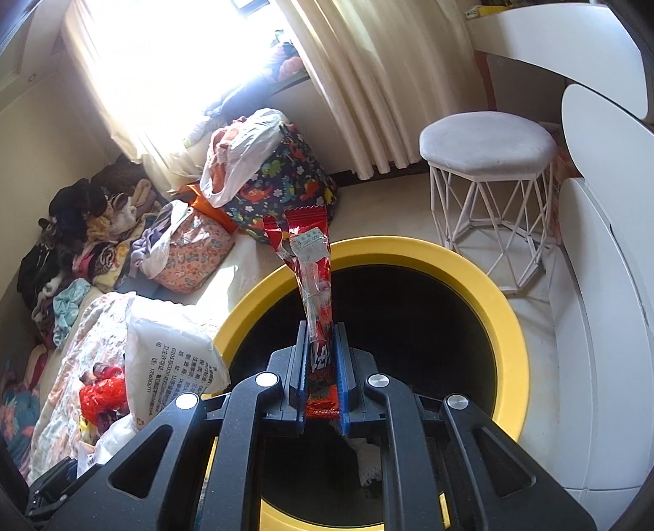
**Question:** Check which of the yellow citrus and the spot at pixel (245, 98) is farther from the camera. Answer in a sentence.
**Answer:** I can't find the yellow citrus in this picture.

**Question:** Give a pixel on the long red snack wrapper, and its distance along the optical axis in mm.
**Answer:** (313, 277), 115mm

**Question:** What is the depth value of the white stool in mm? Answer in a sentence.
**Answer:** The depth is 385mm.

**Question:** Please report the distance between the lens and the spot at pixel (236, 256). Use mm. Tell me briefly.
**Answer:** 1387mm, roughly.

